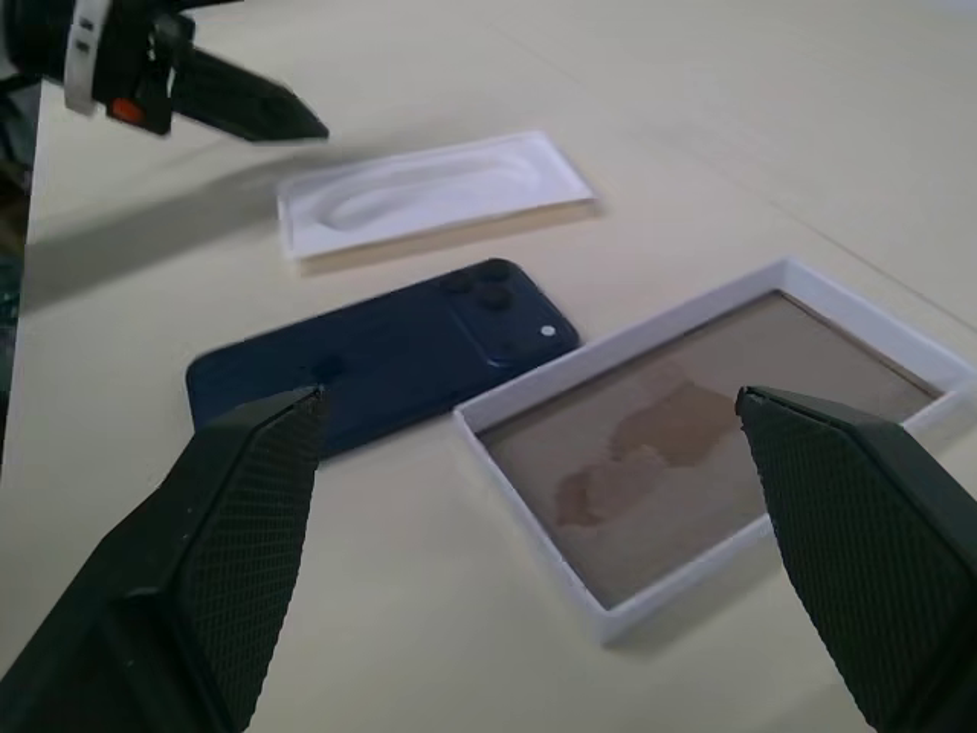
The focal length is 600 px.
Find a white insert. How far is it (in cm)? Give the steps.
Position in the image: (354, 205)
Endpoints: (282, 220), (566, 161)
Size in pixels = √((566 - 282)² + (220 - 161)²) = 290 px
Physical size ≈ 17.5 cm
Depth = focal length · physical size / size in pixels = 600 · 17.5 / 290 = 36.2 cm
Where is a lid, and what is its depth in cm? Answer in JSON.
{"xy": [873, 523], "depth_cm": 6.8}
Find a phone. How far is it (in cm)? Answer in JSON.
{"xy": [496, 335], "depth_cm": 25.9}
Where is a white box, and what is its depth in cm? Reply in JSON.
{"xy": [826, 298], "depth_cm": 26.3}
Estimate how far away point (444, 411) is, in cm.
23.8
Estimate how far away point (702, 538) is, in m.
0.190
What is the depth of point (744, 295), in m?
0.268
